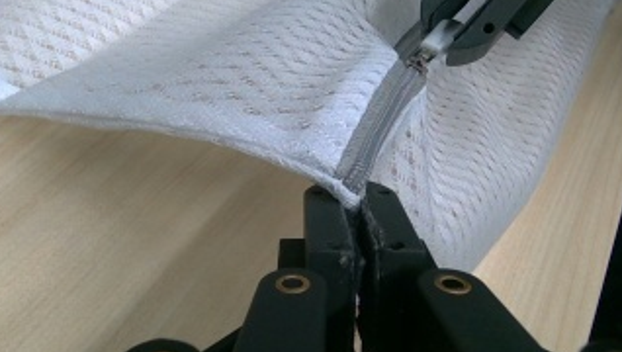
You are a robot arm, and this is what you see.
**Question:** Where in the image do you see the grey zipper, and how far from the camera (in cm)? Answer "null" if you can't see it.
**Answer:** (378, 126), 12 cm

